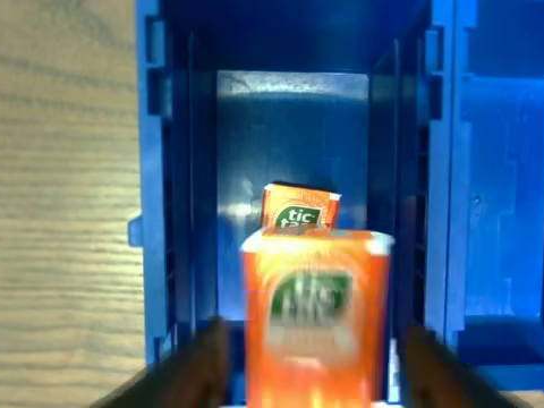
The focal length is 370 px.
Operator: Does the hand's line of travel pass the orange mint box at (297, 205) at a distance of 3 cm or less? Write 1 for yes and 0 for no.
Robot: 1
